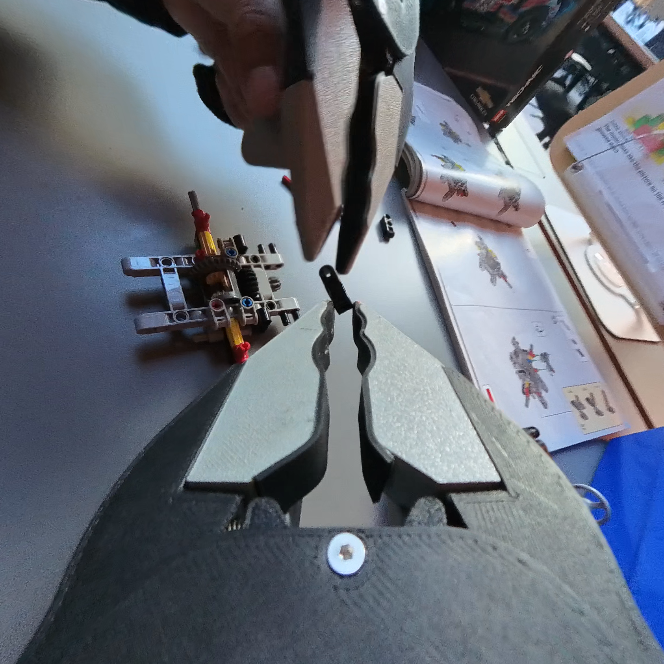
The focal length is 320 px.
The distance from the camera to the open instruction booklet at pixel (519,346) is 293 mm.
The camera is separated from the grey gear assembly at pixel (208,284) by 184 mm.
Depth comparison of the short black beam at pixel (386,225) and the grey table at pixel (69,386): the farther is the short black beam.
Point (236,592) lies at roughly 46 mm from the camera.
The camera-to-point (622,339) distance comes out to 399 mm.
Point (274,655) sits 40 mm from the camera.
